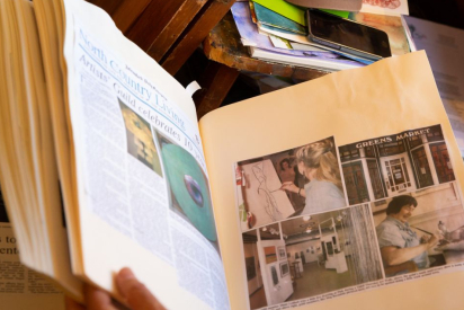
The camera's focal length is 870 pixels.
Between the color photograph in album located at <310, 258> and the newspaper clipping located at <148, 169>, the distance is 21.0 centimetres.
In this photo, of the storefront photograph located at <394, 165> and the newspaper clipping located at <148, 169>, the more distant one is the storefront photograph.
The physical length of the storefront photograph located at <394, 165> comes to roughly 11.5 centimetres.
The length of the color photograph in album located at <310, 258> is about 14.0 centimetres.
